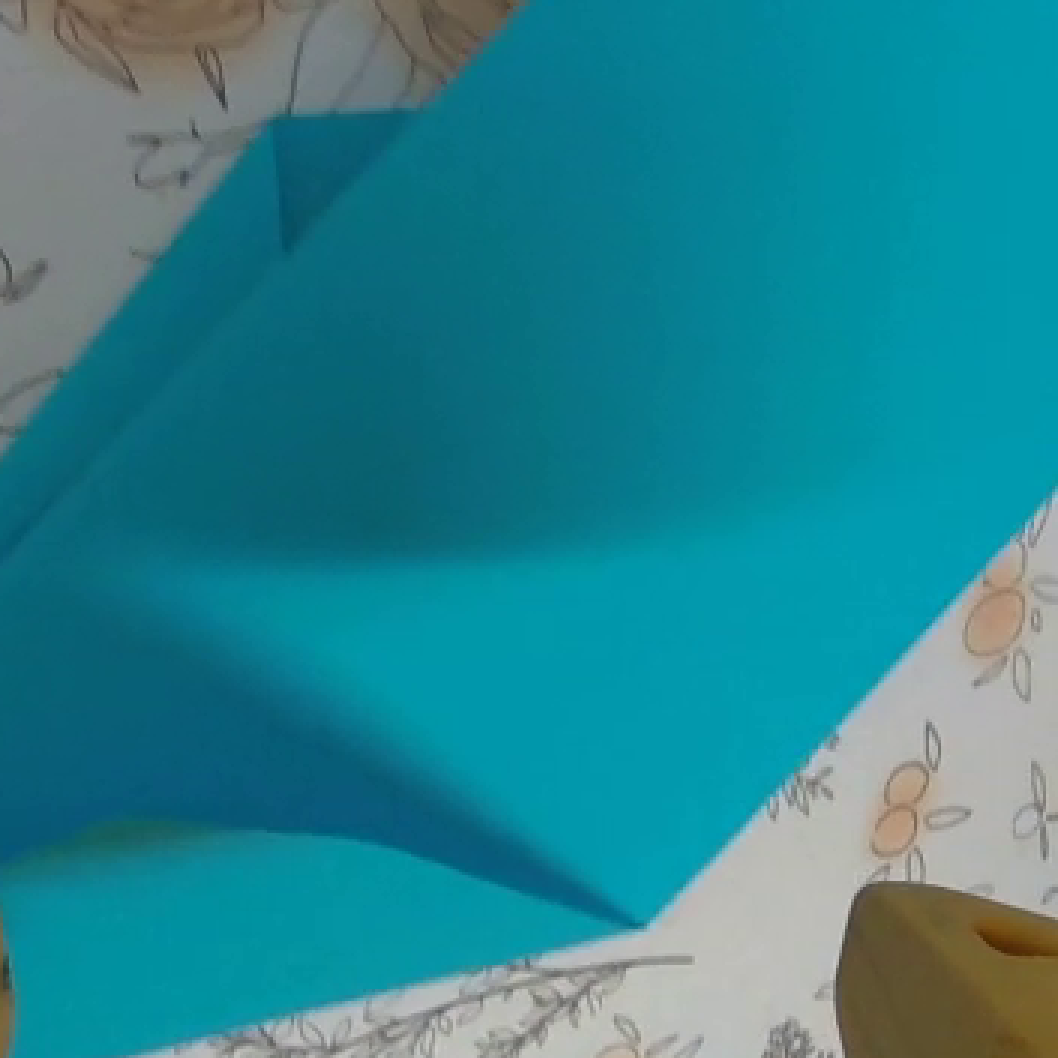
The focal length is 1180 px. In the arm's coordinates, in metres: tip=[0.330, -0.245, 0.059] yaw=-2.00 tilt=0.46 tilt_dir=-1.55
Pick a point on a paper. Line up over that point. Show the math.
Paper: at (621, 451)
Going straight down, the gripper lands at: (261, 738)
Error right in the picture ~ 0.044 m
Error up in the picture ~ 0.029 m
Picture right, in the arm's axes = (cos(yaw), sin(yaw)) = (cos(-2.00), sin(-2.00)) = (-0.416, -0.909)
Picture up, in the arm's axes = (-sin(yaw), cos(yaw)) = (0.909, -0.416)
Move = error right * picture right + error up * picture up = 0.044 * (-0.416, -0.909) + 0.029 * (0.909, -0.416) = (0.008, -0.052) m
Target = tip + move = (0.330, -0.245) + (0.008, -0.052) = (0.338, -0.297) m
Length of the move = sqrt(0.008**2 + (-0.052)**2) = 0.053 m
Already lined up (within 0.02 m)? 0.053 >= 0.02, so no
